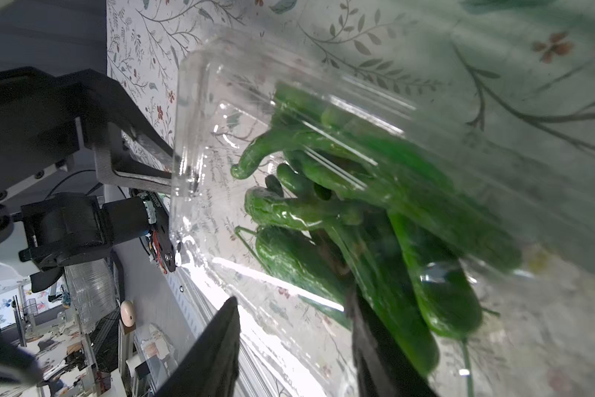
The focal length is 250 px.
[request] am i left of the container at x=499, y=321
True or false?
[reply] True.
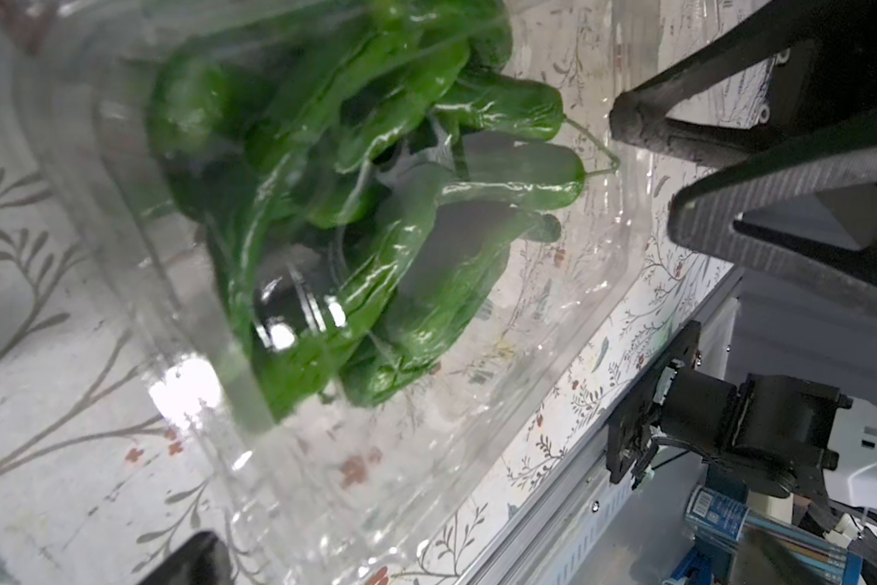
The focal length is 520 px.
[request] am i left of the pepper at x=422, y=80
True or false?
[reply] False.
